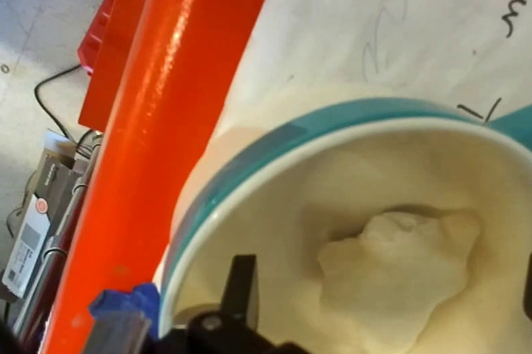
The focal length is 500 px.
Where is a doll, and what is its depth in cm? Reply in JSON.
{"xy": [398, 279], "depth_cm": 18.6}
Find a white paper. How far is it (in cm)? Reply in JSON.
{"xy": [319, 49], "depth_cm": 16.2}
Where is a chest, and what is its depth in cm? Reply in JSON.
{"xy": [142, 158], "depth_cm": 17.6}
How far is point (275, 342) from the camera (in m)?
0.096
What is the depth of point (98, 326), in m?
0.106
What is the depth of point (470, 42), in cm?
17.3
